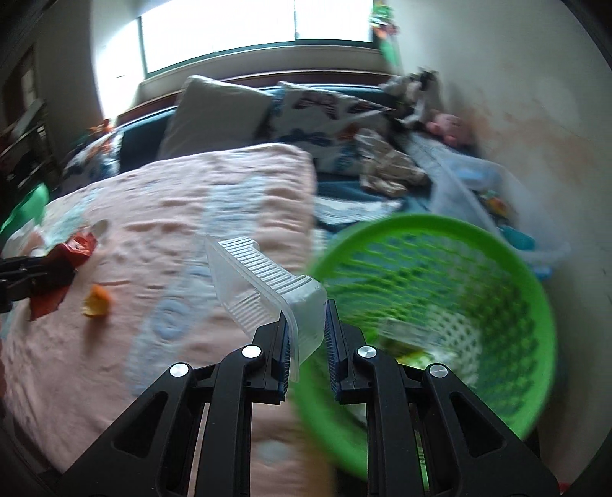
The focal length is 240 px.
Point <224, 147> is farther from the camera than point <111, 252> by 0.736m.
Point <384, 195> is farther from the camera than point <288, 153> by 0.399m.
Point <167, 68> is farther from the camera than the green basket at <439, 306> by 1.001m.
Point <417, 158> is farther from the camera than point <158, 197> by 0.539m.
